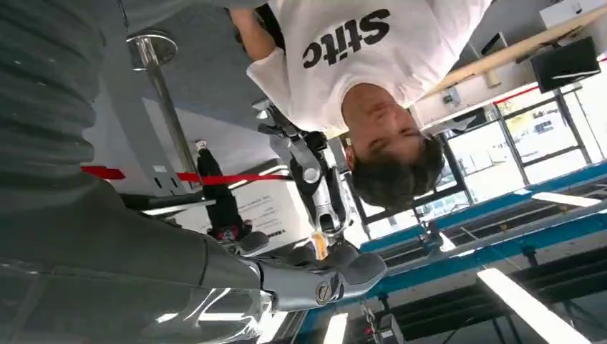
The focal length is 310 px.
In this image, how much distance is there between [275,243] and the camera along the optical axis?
23.497 ft

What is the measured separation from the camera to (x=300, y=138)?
1769 millimetres

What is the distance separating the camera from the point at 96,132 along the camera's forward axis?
1.18 m
